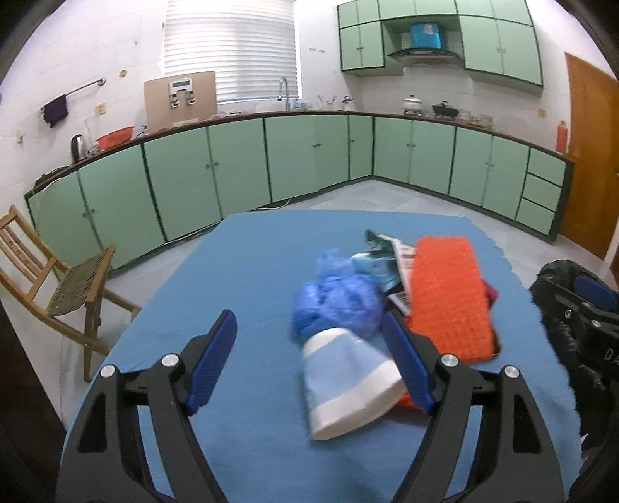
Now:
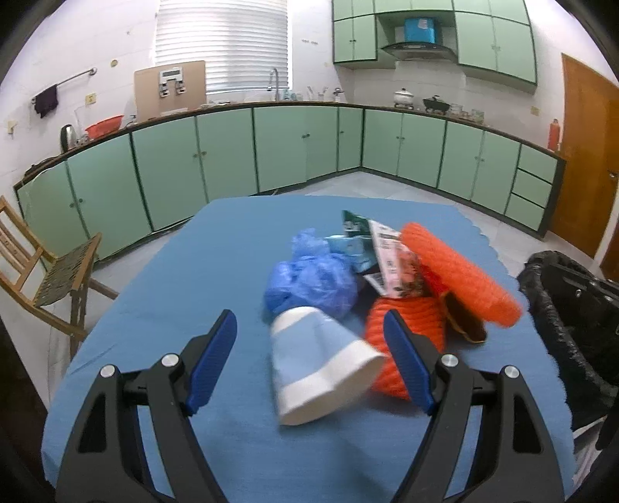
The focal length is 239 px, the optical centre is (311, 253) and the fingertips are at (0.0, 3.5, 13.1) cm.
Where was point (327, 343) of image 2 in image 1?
[359, 364]
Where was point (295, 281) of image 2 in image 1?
[323, 302]
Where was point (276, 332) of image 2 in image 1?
[308, 353]
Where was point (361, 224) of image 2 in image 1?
[384, 244]
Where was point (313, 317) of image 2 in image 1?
[344, 338]
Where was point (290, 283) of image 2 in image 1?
[319, 304]
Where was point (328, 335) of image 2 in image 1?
[359, 356]
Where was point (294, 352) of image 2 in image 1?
[327, 372]
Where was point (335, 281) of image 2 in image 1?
[363, 302]
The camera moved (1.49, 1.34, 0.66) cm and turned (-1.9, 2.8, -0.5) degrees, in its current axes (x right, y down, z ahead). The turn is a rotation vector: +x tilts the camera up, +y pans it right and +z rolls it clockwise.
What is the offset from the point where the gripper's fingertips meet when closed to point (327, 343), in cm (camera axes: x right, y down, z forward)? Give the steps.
Match in image 1: (359, 364)
Lens distortion: too large to triangulate
Depth by eye ≈ 15.1 cm
Right of the camera ≈ 1.1 cm
Down from the camera ≈ 6.0 cm
From the fingertips = (right, down, depth) - fingertips = (1.1, 6.0, 15.1) - (0.0, 3.5, 13.1) = (1.1, 2.5, 2.0) cm
Between the fingers? no
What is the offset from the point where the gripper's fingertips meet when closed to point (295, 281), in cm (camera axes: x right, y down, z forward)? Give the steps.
Match in image 1: (323, 302)
Lens distortion: small
With the camera's turn undone = (323, 302) rotated by (1.9, -2.8, 0.5) degrees = (311, 294)
Disparity in x = 311 - 295 = 16 px
Pixels from centre = 311 - 311 = 0 px
Depth = (focal length * move right - pixels from centre * move ahead) / disparity = (239 * 1.49 - 0 * 0.66) / 16 = (356.11 - 0) / 16 = 356.11 / 16 = 22.3 cm
Right of the camera = (x - centre x) * depth / focal length = (295 - 311) * 22.3 / 239 = -1.5 cm
Down from the camera = (y - centre y) * depth / focal length = (281 - 253) * 22.3 / 239 = 2.6 cm
From the fingertips = (right, down, depth) - fingertips = (-1.5, 2.6, 22.3) - (0.0, 3.5, 13.1) = (-1.5, -0.9, 9.2) cm
Between the fingers? no
